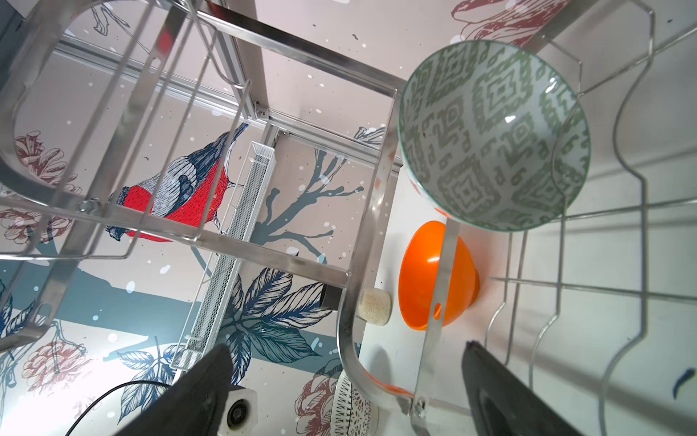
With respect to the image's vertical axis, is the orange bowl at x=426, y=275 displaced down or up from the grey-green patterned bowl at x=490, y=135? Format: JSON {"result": "down"}
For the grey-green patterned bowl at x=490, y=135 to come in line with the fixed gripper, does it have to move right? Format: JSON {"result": false}
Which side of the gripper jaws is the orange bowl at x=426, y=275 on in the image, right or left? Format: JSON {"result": "right"}
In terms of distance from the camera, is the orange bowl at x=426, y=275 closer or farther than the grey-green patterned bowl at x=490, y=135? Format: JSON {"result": "farther"}
